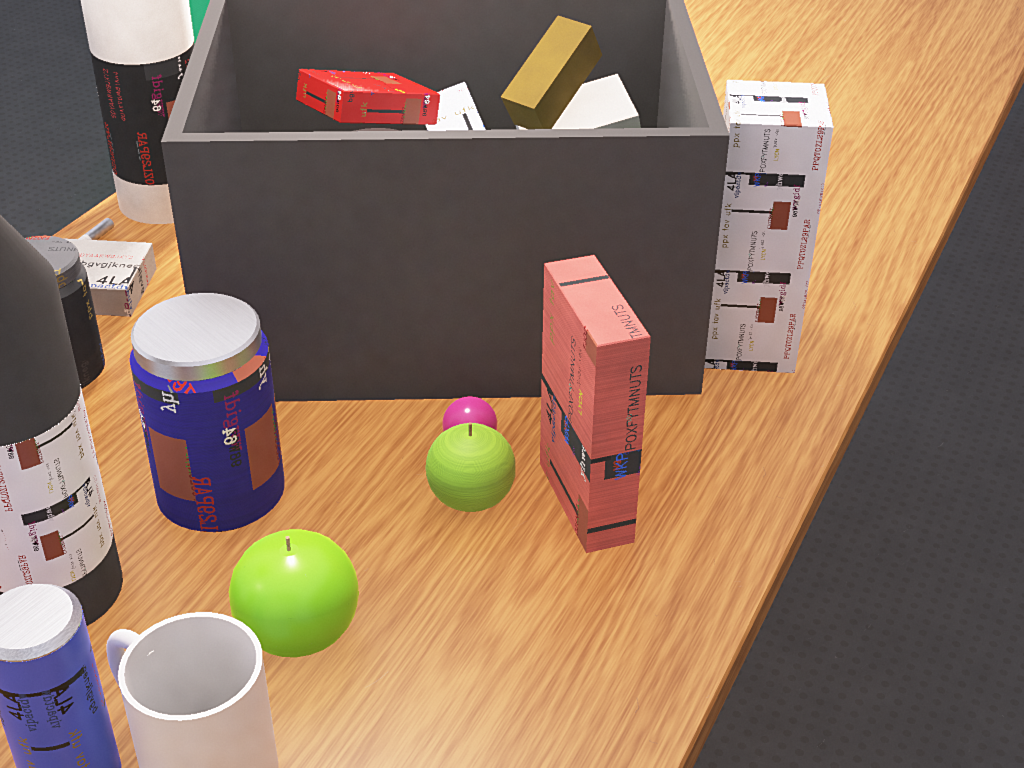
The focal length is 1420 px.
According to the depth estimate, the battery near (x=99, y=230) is 49.5 inches from the camera.
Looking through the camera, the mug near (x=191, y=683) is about 31.6 inches away.
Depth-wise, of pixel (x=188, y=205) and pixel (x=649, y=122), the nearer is pixel (x=188, y=205).
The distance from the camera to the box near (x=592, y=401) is 34.3 inches.
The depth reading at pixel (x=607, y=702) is 33.3 inches.
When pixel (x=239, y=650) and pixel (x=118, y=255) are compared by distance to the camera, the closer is pixel (x=239, y=650).
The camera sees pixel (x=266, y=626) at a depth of 32.7 inches.
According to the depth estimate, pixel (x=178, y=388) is 34.7 inches from the camera.
